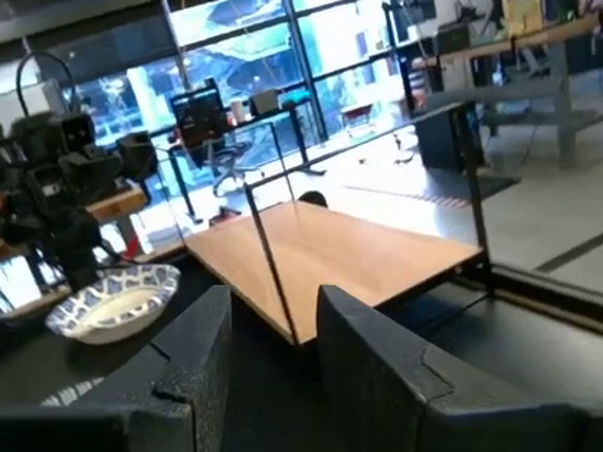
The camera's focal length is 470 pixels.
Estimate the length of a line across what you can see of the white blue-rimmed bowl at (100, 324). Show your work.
True size ≈ 16.7 cm
Opposite edges: (71, 338), (172, 267)
Size in the image = √((172 - 71)² + (338 - 267)²) = 123 px
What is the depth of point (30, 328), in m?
0.673
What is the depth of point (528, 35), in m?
2.832
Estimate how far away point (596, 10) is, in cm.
289.8
